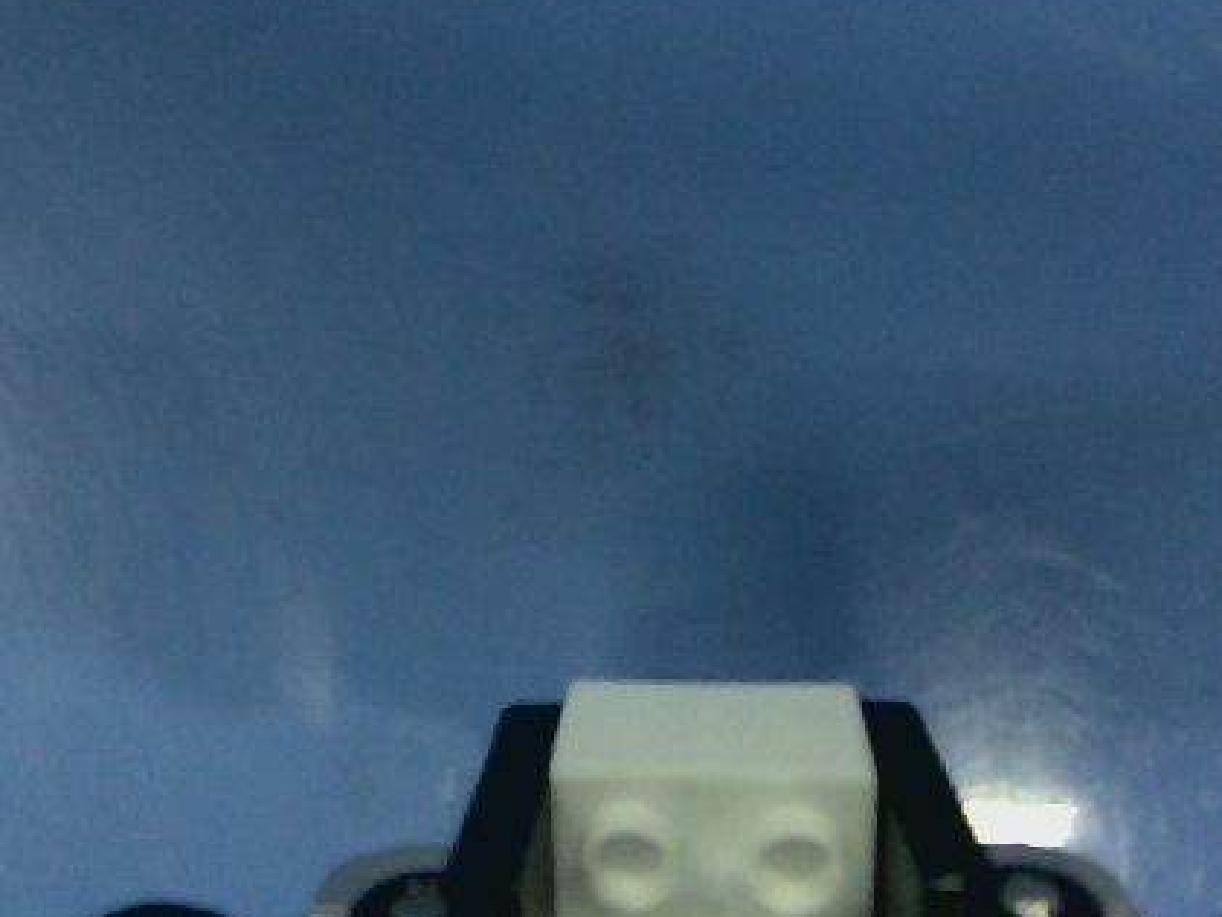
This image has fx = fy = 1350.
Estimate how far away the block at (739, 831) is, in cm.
13.1
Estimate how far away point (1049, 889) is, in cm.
11.3
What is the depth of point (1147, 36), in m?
0.168
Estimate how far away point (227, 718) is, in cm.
16.6
